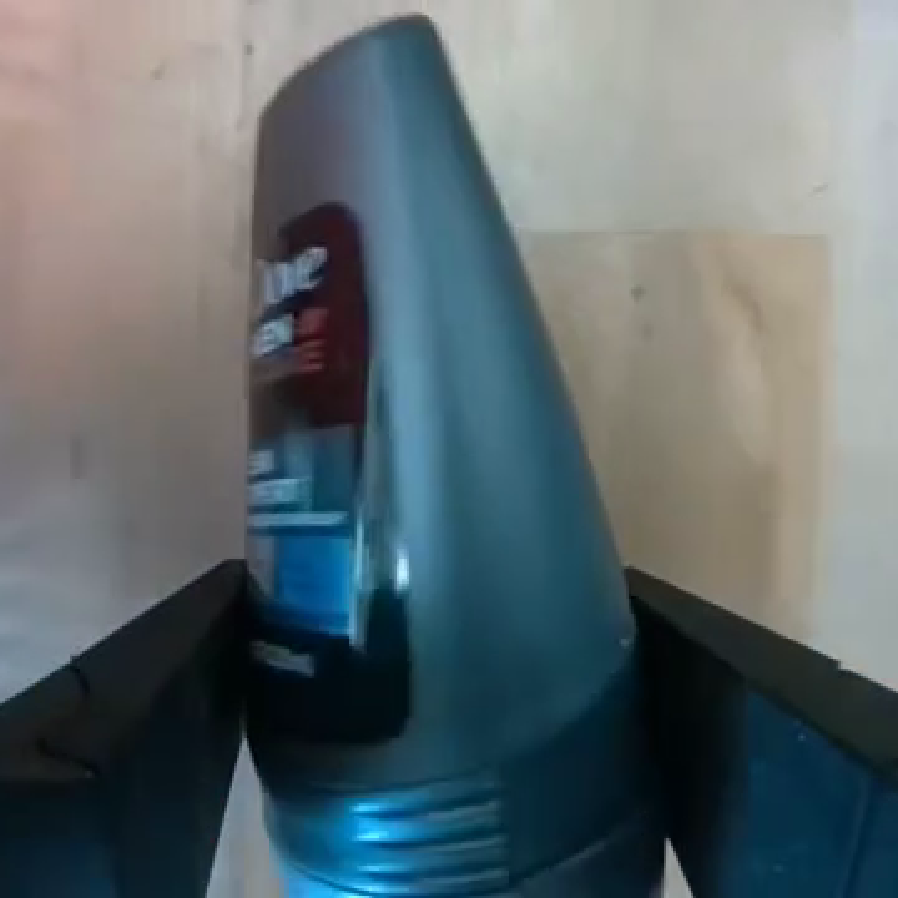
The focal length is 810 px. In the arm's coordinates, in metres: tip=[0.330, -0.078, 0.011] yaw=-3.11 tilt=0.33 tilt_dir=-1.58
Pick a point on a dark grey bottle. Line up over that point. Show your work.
Dark grey bottle: pixel (410, 475)
Spot straight below the gripper: (430, 597)
Gap right in the picture ≈ -0.005 m
Gap up in the picture ≈ 0.017 m
Picture right, in the arm's axes = (cos(yaw), sin(yaw)) = (cos(-3.11), sin(-3.11)) = (-1.000, -0.032)
Picture up, in the arm's axes = (-sin(yaw), cos(yaw)) = (0.032, -1.000)
Move = gap right × picture right + gap up × picture up = -0.005 × (-1.000, -0.032) + 0.017 × (0.032, -1.000) = (0.006, -0.017) m
Target = tip + move = (0.330, -0.078) + (0.006, -0.017) = (0.336, -0.095) m
Length of the move = √(0.006² + (-0.017)²) = 0.018 m
Lined up already (within 0.02 m)? 0.018 < 0.02, so yes
